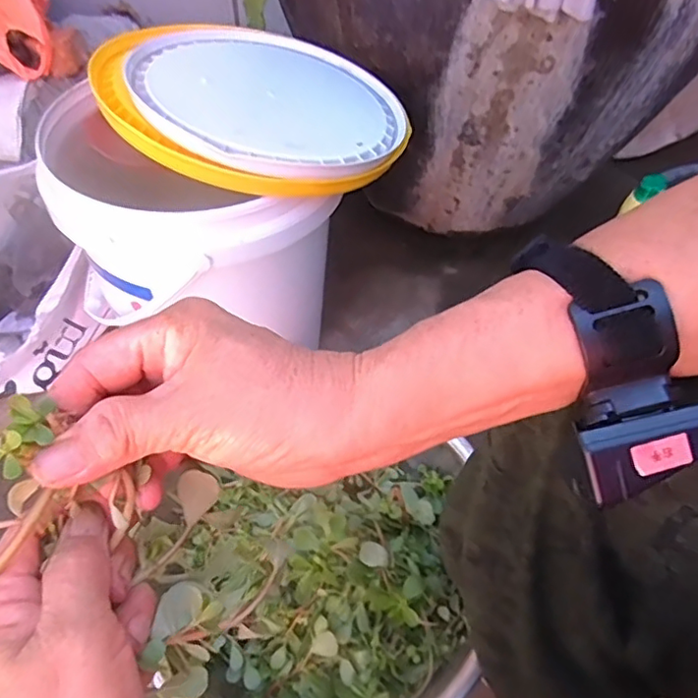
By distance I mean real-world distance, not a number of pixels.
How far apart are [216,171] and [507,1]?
0.295 m

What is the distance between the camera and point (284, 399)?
21.7 centimetres

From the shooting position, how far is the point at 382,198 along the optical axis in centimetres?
94.5

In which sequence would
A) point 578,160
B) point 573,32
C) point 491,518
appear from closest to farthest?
1. point 491,518
2. point 573,32
3. point 578,160

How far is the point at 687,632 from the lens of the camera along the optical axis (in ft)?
1.008

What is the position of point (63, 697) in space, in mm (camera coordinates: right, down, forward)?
(-91, 111, 188)

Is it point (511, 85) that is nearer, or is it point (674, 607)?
point (674, 607)

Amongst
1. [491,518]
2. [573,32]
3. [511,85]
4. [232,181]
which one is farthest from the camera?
[511,85]

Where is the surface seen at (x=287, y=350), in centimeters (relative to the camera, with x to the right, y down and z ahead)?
(-2.4, 0.1, 23.1)

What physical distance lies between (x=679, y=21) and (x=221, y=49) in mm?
452

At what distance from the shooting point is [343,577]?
20.75 inches

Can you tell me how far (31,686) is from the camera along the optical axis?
0.188 m

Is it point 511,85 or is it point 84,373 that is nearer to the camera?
point 84,373

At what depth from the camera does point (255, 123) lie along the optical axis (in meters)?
0.505

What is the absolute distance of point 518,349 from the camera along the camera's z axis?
0.227 metres

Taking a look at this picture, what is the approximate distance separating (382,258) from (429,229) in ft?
0.308

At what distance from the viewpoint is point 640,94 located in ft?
2.190

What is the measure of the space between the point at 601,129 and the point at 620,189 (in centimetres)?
51.3

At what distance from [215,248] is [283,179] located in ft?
0.279

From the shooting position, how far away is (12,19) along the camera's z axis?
0.902 m

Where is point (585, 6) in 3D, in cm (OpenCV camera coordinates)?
(20.1, -29.1, 50.0)

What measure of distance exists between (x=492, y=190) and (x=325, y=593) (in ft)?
1.872

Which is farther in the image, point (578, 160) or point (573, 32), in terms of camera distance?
point (578, 160)
